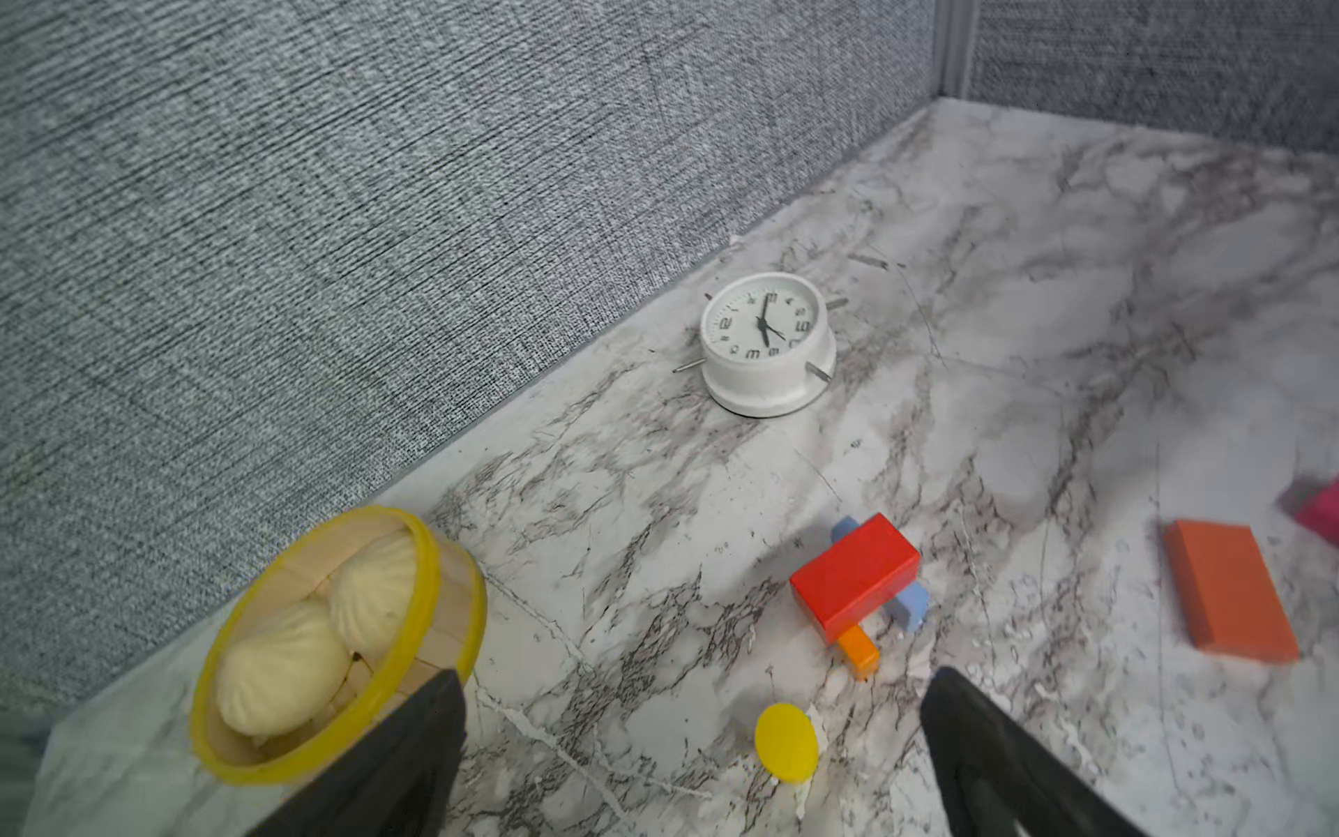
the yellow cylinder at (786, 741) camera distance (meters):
0.226
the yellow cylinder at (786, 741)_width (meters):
0.030
